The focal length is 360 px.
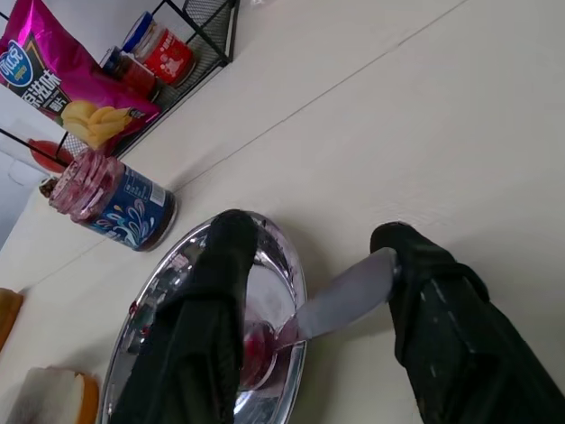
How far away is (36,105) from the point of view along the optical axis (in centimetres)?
44.9

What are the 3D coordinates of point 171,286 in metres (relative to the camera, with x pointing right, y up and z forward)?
(-0.073, -0.049, 0.234)

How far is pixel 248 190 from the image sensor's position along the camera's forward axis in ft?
0.819

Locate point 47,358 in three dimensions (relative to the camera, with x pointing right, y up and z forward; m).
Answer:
(-0.223, -0.139, 0.330)

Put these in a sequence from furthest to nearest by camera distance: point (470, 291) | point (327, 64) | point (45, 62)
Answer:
1. point (45, 62)
2. point (327, 64)
3. point (470, 291)

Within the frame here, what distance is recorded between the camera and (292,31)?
34.1 centimetres

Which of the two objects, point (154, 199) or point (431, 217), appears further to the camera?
point (154, 199)

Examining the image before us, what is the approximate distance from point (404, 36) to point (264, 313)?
188 millimetres

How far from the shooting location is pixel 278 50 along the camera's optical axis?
1.109 ft

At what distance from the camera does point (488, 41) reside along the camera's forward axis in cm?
17.6

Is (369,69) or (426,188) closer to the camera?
(426,188)

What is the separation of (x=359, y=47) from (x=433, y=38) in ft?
0.193

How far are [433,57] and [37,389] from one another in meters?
0.376

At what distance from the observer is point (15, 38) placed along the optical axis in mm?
406

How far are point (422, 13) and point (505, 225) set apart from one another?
0.162 metres

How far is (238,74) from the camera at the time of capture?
377mm

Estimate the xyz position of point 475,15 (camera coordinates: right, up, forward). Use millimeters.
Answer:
(104, 106, 191)

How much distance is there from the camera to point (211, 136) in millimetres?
338

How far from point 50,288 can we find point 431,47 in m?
0.481

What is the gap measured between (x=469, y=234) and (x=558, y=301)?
0.035m

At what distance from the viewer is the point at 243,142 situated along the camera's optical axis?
11.43 inches

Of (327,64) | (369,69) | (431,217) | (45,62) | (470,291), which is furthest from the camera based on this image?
(45,62)

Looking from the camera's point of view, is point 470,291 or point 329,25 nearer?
point 470,291
